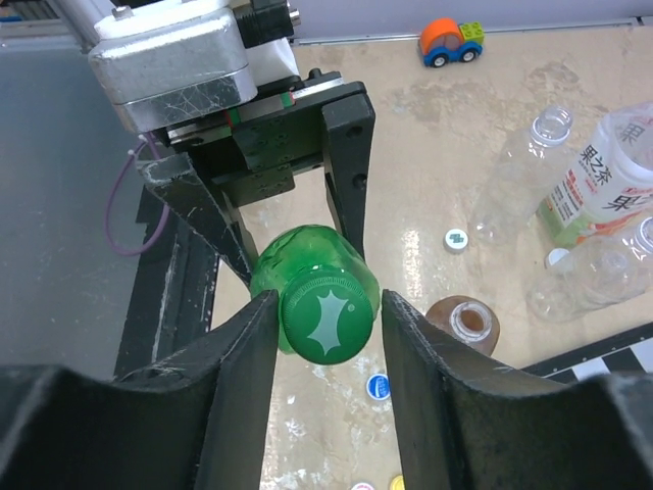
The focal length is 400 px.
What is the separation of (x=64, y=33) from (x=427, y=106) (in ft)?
2.275

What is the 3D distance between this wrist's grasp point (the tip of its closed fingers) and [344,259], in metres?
0.025

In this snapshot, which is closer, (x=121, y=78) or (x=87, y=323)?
(x=121, y=78)

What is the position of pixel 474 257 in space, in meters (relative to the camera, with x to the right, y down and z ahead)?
(0.181, 0.009, 0.516)

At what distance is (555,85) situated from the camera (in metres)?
0.618

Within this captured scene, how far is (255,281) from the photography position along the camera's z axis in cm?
18.5

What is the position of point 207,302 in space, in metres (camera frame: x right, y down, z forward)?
(-0.164, 0.067, 0.518)

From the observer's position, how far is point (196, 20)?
109mm

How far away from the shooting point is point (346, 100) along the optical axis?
0.169 meters

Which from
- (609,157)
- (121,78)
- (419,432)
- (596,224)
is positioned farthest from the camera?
(596,224)

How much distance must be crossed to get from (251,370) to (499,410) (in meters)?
0.066

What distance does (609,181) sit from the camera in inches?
15.19

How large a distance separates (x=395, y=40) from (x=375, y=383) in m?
0.566

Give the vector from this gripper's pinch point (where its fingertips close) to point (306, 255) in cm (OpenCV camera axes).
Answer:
(-1.0, -1.6, 1.8)

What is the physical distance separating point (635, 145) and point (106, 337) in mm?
617

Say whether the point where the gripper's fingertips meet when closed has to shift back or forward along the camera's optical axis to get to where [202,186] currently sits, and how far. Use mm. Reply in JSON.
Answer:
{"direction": "forward", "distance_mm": 24}

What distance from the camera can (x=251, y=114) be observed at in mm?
168

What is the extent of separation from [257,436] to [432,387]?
5.6 centimetres

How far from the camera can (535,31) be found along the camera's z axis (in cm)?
67.1

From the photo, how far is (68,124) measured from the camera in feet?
2.167

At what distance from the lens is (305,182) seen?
1.915ft

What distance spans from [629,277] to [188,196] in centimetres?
35.1

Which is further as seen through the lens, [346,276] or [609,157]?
[609,157]

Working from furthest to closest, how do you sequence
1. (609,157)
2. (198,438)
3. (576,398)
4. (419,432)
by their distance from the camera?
(609,157) → (419,432) → (198,438) → (576,398)

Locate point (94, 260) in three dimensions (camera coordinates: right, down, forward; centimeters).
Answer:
(-33.3, 1.3, 55.1)

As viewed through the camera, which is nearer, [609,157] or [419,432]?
[419,432]

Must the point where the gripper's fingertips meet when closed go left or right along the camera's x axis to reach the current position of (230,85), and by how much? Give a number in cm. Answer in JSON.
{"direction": "left", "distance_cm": 2.9}
